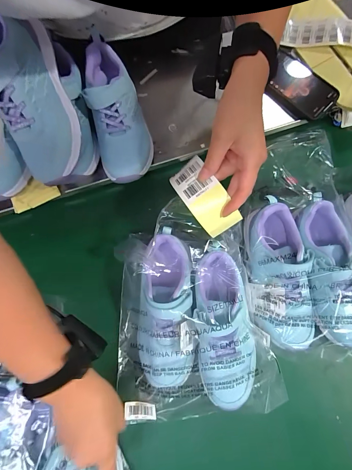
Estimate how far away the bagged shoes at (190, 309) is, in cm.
37.9
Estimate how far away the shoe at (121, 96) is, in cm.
43.4
